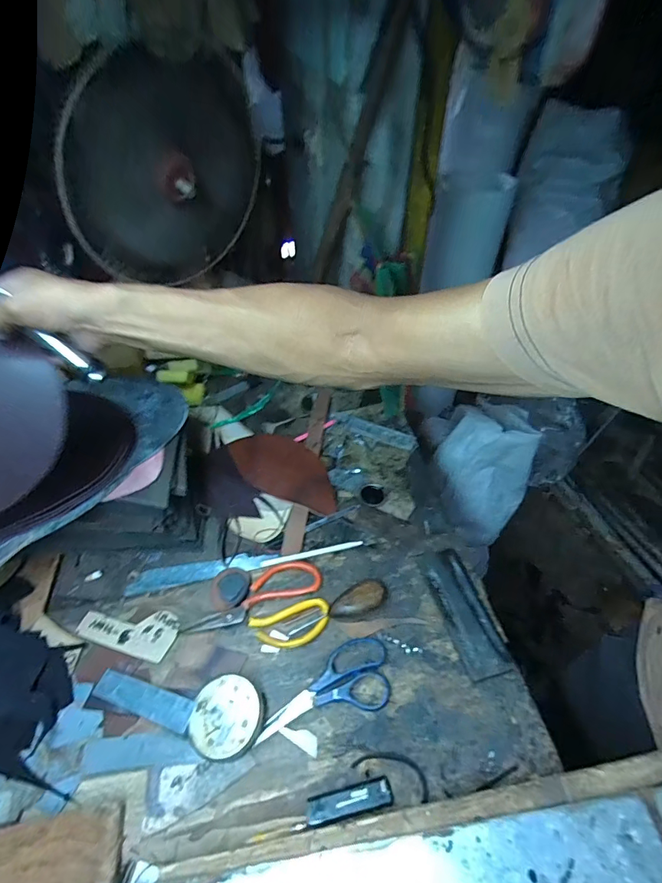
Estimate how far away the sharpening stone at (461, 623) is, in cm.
49.8
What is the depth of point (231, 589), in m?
0.531
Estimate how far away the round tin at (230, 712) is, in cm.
44.2
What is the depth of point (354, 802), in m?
0.394
